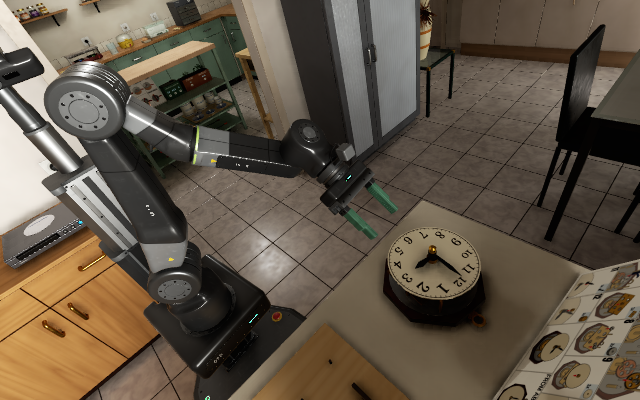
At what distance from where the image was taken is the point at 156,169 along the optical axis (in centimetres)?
297.6

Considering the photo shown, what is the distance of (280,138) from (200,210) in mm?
881

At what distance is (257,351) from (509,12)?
3.721 meters

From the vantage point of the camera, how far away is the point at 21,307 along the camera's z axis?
1.202m

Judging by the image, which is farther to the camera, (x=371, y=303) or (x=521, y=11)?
(x=521, y=11)

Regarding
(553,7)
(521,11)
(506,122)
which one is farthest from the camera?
(521,11)

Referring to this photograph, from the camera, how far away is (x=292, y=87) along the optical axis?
7.405 feet

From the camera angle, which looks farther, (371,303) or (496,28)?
(496,28)

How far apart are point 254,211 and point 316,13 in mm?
1392

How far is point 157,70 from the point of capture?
8.715 feet

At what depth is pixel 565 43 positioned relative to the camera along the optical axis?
9.580 ft

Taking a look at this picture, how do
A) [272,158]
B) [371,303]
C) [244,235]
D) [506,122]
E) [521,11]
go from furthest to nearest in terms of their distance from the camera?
[521,11], [506,122], [244,235], [371,303], [272,158]

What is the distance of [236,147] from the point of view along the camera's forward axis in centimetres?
61.4

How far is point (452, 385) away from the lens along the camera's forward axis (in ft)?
1.980

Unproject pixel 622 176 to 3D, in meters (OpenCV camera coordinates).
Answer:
(1.842, -0.143, 1.907)

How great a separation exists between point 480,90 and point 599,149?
1768mm

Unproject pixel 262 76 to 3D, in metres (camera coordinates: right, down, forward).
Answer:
(-0.387, -0.831, 2.108)

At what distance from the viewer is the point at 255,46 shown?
1.958 m

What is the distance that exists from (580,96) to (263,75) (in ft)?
5.853

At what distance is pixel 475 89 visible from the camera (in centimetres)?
305.4

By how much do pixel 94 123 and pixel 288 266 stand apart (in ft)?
5.112

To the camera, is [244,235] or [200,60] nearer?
[244,235]

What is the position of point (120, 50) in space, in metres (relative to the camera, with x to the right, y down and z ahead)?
(-2.325, -1.743, 3.651)
